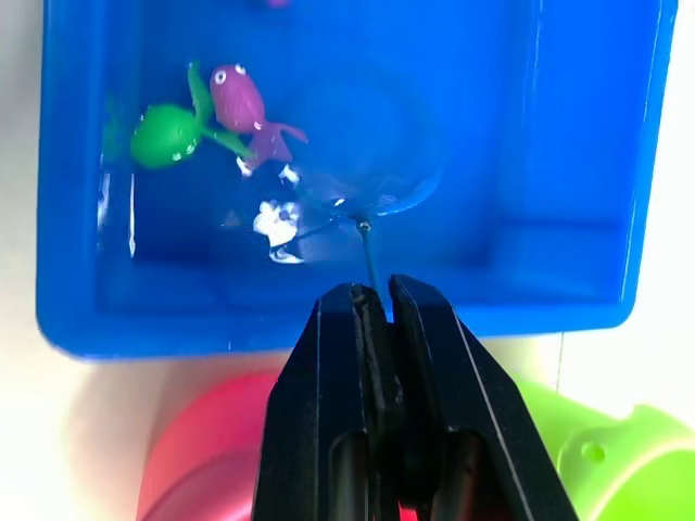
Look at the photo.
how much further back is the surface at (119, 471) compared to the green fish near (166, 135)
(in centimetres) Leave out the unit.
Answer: 3.1
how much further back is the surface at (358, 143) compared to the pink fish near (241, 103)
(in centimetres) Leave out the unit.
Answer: 3.3
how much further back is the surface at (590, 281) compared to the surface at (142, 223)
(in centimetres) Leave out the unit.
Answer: 3.3
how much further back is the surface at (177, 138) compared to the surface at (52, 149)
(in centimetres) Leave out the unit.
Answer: 5.7
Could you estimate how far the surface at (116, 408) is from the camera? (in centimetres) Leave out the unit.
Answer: 17.7
